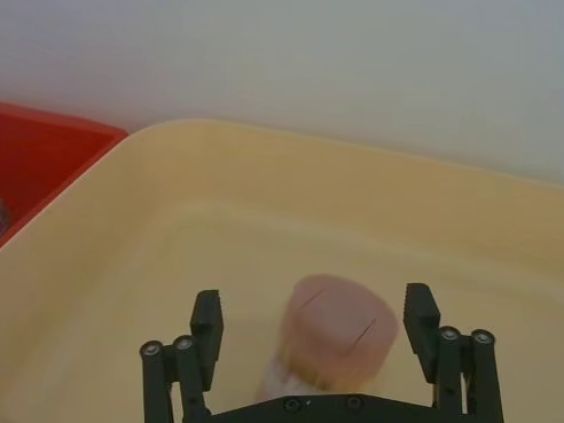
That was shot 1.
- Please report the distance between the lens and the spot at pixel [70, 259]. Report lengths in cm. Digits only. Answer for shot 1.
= 27
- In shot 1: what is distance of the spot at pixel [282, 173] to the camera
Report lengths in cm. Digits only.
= 33
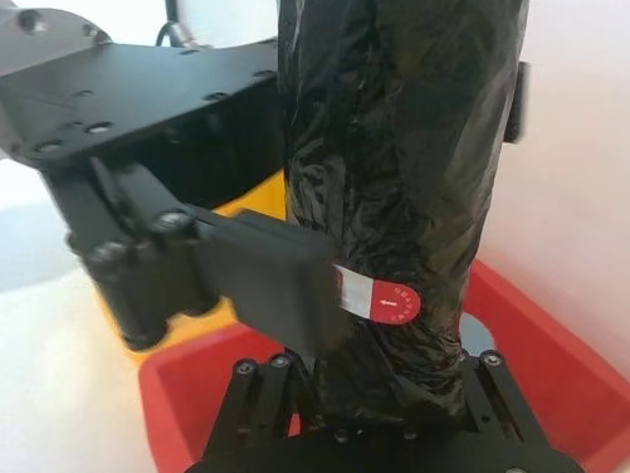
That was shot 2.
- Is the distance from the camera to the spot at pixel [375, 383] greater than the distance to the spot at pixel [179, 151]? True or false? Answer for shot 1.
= False
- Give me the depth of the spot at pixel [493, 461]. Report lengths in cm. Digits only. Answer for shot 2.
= 10
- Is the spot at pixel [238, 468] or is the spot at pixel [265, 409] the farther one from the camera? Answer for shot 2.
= spot at pixel [265, 409]
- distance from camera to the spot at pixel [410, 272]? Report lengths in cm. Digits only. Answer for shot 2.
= 10
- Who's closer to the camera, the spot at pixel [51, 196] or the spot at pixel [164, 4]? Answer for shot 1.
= spot at pixel [51, 196]
